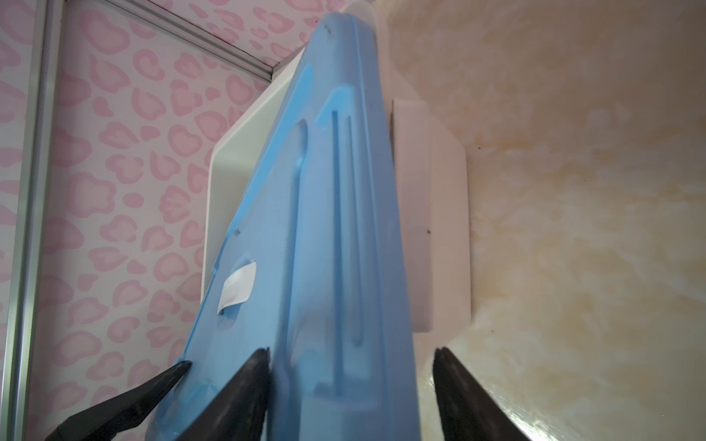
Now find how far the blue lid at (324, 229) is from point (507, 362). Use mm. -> 218
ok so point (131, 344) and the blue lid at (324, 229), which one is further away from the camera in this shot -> point (131, 344)
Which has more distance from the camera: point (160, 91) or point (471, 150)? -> point (160, 91)
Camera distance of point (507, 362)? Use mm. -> 215
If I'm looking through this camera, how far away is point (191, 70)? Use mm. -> 605
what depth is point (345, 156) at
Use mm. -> 98
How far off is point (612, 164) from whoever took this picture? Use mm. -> 177
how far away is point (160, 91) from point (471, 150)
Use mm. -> 684
